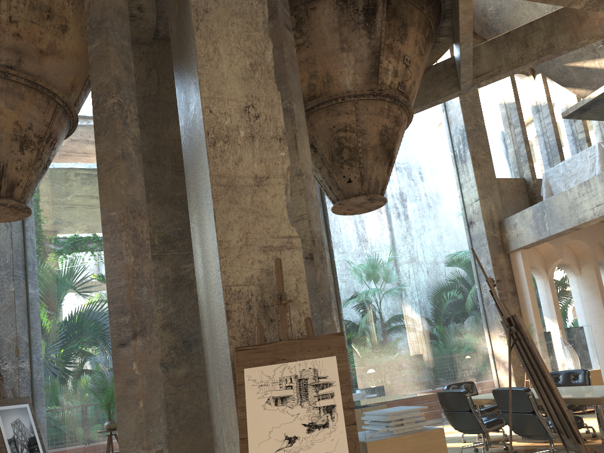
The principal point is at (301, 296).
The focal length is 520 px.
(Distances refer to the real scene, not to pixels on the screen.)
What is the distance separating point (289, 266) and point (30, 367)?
6.17 meters

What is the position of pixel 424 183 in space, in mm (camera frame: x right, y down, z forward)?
(12999, -11929, 54791)

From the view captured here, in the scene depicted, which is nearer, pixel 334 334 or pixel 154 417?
pixel 334 334

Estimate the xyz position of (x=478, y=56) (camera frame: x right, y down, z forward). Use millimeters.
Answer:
(2944, -3994, 8637)

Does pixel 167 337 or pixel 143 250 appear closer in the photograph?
pixel 143 250

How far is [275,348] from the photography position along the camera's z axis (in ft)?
10.6

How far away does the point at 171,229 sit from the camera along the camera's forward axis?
7.12 metres

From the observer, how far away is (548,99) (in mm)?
12286

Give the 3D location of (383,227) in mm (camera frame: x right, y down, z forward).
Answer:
(8225, -6909, 52187)

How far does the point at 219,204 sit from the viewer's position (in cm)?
369

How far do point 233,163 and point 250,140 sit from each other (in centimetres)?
23

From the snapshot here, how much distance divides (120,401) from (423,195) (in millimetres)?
52218

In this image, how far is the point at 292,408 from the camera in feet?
10.1

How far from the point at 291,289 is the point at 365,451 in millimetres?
1477

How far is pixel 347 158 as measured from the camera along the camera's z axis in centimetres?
713

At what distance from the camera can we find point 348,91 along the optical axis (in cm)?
686

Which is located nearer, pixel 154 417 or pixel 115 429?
pixel 154 417

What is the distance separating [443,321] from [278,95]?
5035 cm

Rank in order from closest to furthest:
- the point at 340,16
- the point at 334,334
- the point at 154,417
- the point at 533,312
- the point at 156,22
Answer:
1. the point at 334,334
2. the point at 154,417
3. the point at 340,16
4. the point at 156,22
5. the point at 533,312

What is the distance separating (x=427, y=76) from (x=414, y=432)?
21687 mm

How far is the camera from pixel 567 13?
794 centimetres

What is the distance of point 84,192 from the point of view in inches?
1668

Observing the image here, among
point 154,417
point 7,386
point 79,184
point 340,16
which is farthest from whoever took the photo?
point 79,184
